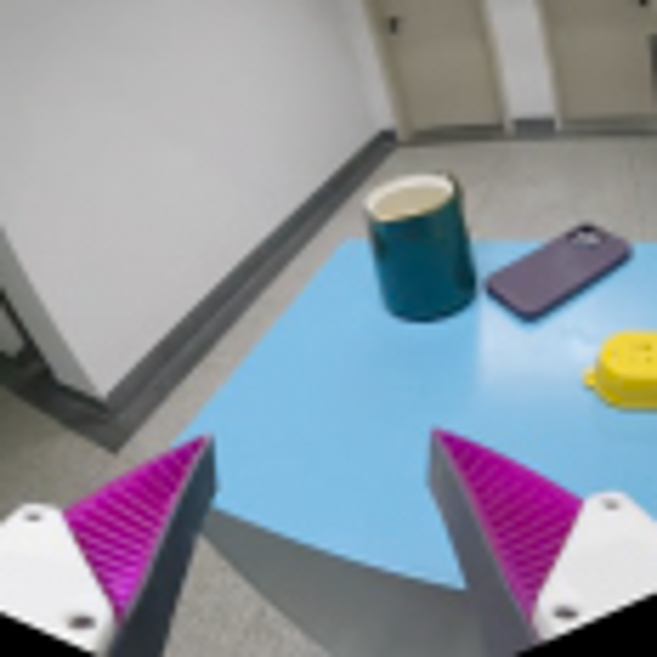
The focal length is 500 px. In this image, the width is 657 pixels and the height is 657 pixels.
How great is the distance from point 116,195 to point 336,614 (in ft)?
5.92

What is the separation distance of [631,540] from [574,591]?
2.1cm

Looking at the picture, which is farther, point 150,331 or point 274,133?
point 274,133

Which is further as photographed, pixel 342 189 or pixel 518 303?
pixel 342 189

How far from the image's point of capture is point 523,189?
251.6cm

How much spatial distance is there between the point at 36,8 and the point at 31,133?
500 mm

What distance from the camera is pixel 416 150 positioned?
3471 millimetres

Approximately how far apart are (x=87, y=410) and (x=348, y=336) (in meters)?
1.83

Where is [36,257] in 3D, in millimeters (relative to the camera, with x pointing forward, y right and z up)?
(1562, -1054, 222)

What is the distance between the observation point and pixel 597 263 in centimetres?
45.2

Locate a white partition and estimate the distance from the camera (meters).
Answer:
(70, 99), 1.556 meters

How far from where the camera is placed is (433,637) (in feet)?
1.31

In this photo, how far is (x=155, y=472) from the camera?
12.8 centimetres

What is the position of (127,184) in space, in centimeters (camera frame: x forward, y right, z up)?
(185.7, -82.8, 57.4)

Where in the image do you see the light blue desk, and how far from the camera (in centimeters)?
(523, 410), 36.2 centimeters

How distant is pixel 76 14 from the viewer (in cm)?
147.2

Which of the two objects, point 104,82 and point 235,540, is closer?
point 235,540

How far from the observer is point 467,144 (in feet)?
10.85

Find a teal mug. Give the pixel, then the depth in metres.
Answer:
(416, 240), 0.430 metres

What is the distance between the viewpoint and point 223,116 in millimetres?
2289
